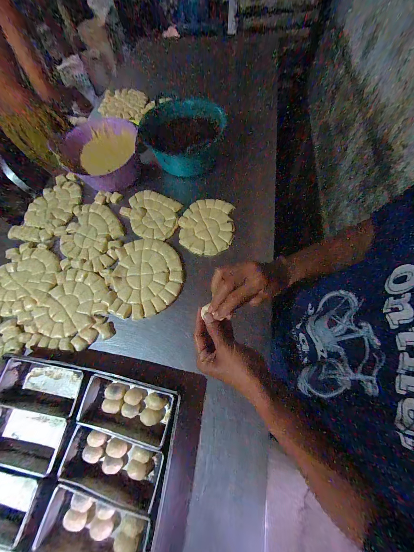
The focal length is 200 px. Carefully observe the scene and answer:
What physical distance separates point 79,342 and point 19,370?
14.8cm

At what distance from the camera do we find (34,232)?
0.65 meters

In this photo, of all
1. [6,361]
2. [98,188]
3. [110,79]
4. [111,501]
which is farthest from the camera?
[110,79]

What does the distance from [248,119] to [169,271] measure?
1.431 ft

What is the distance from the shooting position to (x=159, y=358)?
0.50 meters

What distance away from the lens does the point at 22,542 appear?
0.35 metres

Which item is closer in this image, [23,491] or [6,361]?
[23,491]

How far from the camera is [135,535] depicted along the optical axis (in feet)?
1.18

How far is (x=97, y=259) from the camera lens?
604mm

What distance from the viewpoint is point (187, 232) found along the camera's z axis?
622 mm

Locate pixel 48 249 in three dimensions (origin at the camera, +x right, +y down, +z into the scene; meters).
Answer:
(-0.508, -0.085, 0.632)

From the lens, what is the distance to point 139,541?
35.4cm

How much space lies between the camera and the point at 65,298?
566 millimetres

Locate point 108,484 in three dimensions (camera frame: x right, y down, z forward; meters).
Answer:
(-0.197, 0.415, 0.393)

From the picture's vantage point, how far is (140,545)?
35.6cm

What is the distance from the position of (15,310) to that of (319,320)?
0.76m

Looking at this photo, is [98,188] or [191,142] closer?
[191,142]

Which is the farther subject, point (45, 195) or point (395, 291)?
point (45, 195)

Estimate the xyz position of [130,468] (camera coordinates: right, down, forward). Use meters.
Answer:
(-0.156, 0.391, 0.400)

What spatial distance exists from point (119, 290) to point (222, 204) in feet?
1.39

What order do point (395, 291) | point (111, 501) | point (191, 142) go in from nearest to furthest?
point (395, 291) < point (111, 501) < point (191, 142)

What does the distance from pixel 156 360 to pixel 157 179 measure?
608 millimetres

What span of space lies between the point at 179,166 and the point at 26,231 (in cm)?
55.5
